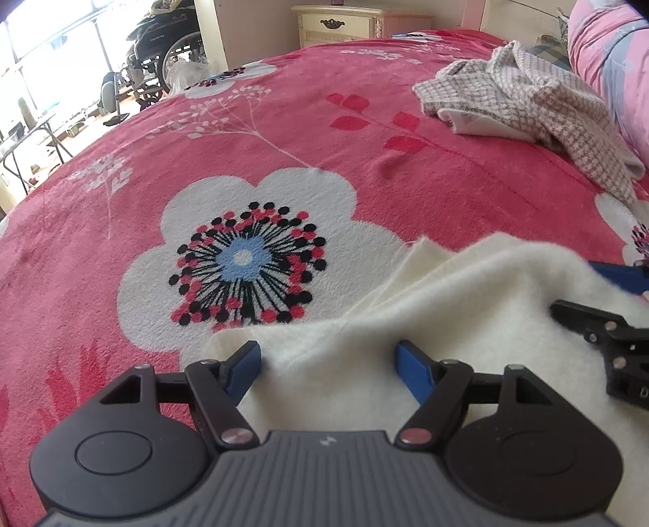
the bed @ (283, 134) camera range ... 0.345 m
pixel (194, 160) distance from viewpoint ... 0.322 m
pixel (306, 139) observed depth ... 0.336 m
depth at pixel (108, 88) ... 1.266 m
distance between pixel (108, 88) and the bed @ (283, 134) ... 1.926 m
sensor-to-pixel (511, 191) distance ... 0.266 m
